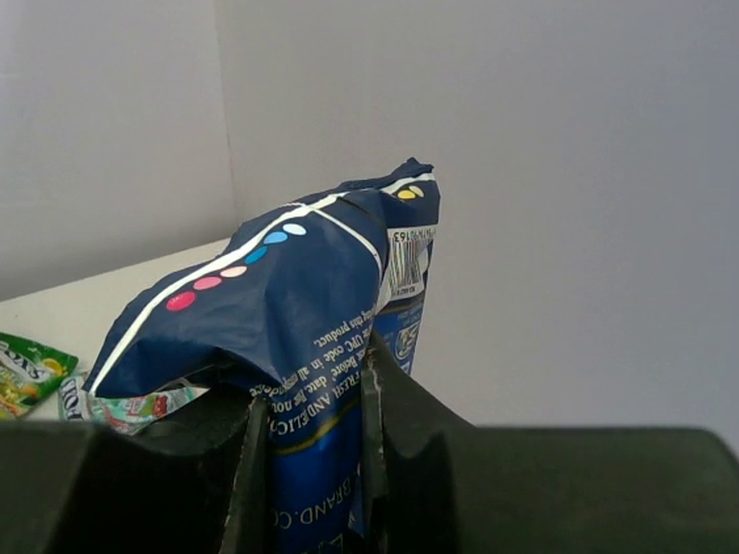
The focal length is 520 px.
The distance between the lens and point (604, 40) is 32.9 cm.
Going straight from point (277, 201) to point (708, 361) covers 64.0 cm.
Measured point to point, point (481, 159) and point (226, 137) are 59.4 cm apart.
